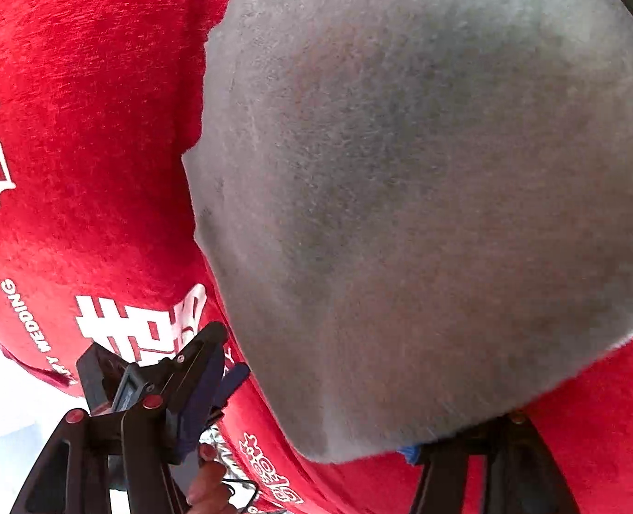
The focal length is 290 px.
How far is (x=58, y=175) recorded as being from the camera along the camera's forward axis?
174 millimetres

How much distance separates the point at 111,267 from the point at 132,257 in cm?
3.5

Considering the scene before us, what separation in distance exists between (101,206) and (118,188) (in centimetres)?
3.0

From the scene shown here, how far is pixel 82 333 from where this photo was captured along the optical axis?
360 mm

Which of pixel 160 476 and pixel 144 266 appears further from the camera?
pixel 144 266

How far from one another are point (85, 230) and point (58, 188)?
6.8cm

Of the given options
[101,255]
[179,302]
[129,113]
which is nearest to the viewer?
[129,113]

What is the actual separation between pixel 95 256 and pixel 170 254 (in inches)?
4.08

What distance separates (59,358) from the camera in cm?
36.6

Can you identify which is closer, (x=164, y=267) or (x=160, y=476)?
(x=160, y=476)

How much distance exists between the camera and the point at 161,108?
0.654ft

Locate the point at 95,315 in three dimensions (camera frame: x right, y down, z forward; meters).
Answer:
(-0.353, 0.090, 0.350)

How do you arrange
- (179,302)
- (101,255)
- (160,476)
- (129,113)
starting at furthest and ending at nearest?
1. (179,302)
2. (101,255)
3. (129,113)
4. (160,476)

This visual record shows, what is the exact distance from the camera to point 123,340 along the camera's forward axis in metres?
0.424

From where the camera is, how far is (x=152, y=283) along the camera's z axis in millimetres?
356

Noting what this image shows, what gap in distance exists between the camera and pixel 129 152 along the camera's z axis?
21.1cm

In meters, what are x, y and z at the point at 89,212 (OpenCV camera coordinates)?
(-0.235, -0.051, 0.227)

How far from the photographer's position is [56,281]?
0.270 metres

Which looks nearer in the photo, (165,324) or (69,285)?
(69,285)

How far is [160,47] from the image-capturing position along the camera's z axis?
0.155 m

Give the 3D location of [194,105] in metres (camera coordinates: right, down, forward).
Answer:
(-0.107, -0.141, 0.217)

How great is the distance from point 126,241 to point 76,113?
172mm

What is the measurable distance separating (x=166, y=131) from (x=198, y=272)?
0.806 ft
